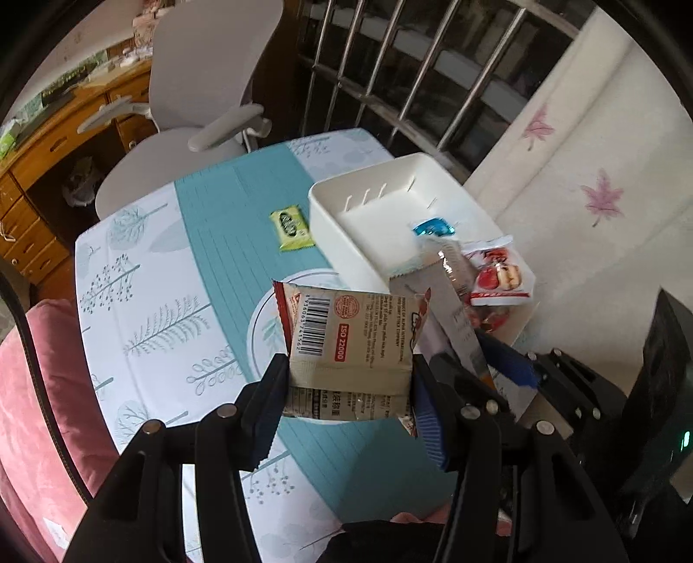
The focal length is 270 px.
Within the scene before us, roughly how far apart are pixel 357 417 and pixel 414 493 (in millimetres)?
283

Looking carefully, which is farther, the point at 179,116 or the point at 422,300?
the point at 179,116

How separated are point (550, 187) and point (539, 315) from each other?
0.226 metres

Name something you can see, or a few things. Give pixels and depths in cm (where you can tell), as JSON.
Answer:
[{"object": "curtain", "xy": [607, 182]}, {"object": "red-and-white pack", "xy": [503, 277], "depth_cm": 30.7}, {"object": "blue wrapper", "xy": [433, 228]}, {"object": "table", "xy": [152, 269], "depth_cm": 31.7}, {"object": "beige packet", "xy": [347, 347], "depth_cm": 10.6}]

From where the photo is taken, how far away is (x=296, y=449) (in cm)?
27.2

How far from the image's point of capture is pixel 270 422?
3.13 inches

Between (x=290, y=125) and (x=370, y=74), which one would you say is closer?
(x=370, y=74)

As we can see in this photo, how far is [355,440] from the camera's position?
0.951 feet

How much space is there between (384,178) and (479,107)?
9.21 inches

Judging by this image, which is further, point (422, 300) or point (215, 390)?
point (215, 390)

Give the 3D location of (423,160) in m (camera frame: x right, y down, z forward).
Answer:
(0.138, -0.234, 0.415)

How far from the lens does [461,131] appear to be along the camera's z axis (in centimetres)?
40.9

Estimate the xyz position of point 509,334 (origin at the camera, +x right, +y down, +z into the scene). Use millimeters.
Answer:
(210, 51, 294)

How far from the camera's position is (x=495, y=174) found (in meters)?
0.322

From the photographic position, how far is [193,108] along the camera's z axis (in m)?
0.571

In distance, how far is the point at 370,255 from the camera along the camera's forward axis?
0.396m

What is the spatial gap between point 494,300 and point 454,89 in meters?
0.393

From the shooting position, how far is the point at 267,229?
15.01 inches
